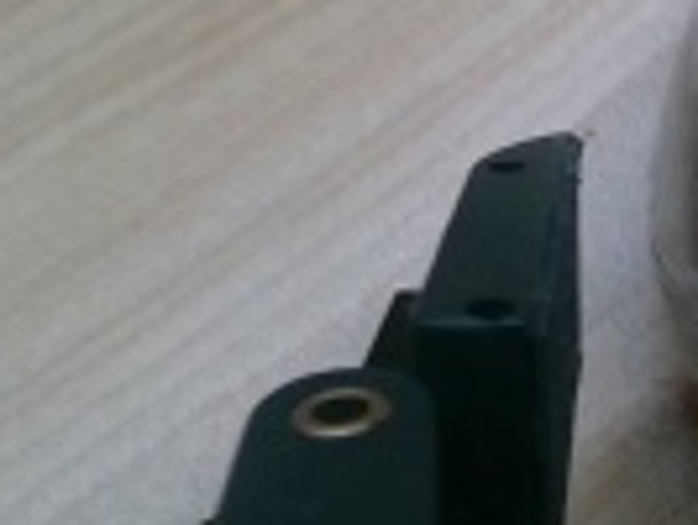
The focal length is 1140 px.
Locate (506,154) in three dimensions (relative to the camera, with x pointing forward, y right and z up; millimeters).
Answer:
(101, 14, 10)

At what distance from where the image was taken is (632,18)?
0.145 metres

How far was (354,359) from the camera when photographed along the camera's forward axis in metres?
0.135

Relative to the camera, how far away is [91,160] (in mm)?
155

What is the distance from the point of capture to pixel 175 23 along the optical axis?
16.1 centimetres

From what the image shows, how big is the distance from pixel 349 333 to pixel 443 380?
0.060 metres

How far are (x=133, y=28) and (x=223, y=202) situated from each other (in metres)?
0.031

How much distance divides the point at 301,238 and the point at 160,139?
0.025 meters

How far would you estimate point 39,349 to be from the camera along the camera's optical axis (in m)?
0.145

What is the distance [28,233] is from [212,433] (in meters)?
0.036

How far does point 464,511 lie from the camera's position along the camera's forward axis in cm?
8.0

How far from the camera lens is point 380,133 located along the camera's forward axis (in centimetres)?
14.7

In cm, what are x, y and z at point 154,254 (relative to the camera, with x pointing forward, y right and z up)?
(14.7, -2.2, 0.1)

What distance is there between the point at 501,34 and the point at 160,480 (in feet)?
0.223

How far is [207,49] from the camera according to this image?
158 mm

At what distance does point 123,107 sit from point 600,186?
0.063 m

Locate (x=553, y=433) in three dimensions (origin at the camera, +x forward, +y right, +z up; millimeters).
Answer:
(80, 14, -12)

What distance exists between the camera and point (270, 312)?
14.0 centimetres
